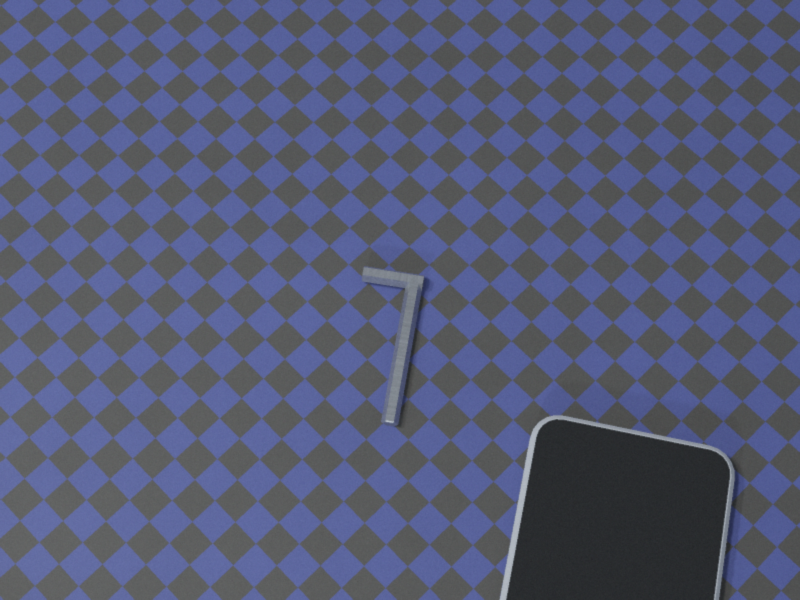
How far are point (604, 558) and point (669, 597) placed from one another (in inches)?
1.03

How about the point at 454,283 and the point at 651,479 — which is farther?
the point at 454,283

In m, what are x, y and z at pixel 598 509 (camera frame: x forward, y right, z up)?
(0.504, 0.072, -0.076)

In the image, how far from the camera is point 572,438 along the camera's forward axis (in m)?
0.51

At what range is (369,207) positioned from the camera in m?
0.56

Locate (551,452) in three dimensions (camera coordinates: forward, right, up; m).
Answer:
(0.512, 0.056, -0.056)

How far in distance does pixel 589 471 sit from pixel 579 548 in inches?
1.13

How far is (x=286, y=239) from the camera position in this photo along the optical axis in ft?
1.81

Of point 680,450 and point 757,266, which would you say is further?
point 757,266

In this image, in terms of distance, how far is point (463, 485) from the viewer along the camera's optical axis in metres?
0.52

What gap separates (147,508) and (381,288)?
12.3 cm

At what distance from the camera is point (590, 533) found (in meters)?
0.50

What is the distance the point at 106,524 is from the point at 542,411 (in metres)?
0.17

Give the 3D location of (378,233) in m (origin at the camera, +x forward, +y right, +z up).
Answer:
(0.553, -0.009, 0.026)

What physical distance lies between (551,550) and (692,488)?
5.7cm

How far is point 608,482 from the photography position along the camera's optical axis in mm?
507

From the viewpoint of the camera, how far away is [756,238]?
552mm

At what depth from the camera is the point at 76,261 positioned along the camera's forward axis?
1.801ft

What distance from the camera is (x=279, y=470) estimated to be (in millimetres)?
518

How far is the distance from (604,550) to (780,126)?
19.5 cm
